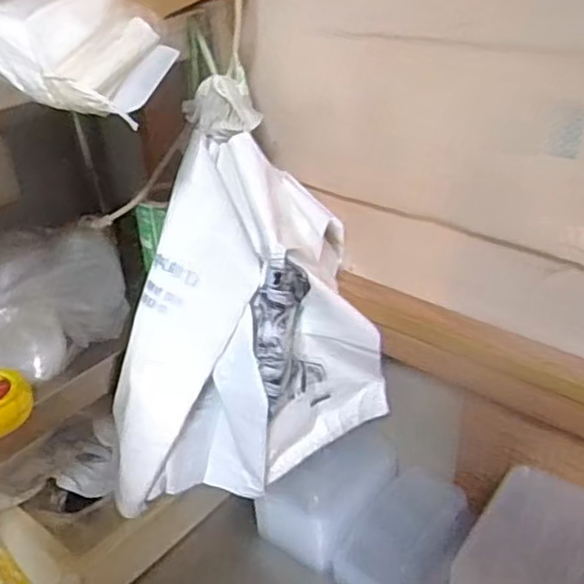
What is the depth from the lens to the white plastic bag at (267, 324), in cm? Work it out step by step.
Opposite edges: (231, 78), (245, 498)
True span parallel to the image plane: about 42.4 cm
Span in pixels = sqrt((245 - 231)^2 + (498 - 78)^2) = 420 px
Focal length: about 650 px
Depth = focal length * true span / span in pixels = 650 * 42.4 / 420 = 65.6 cm
